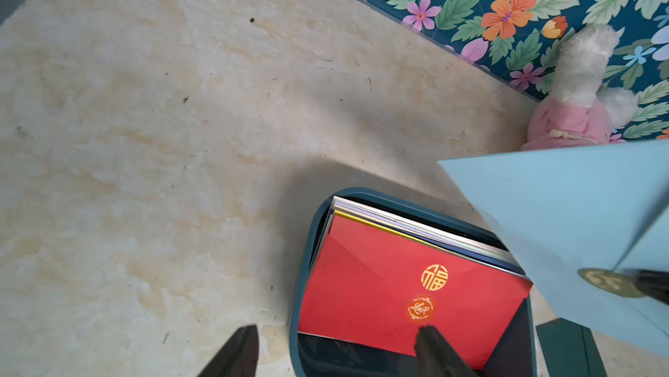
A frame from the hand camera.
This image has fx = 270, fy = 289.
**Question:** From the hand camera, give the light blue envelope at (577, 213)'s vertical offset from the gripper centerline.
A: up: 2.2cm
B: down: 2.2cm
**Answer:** A: up: 2.2cm

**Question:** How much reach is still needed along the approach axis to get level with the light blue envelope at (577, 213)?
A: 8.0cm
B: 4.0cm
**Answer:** B: 4.0cm

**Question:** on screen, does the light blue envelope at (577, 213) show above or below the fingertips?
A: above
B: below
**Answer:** A: above

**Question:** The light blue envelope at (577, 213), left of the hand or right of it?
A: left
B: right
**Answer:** B: right

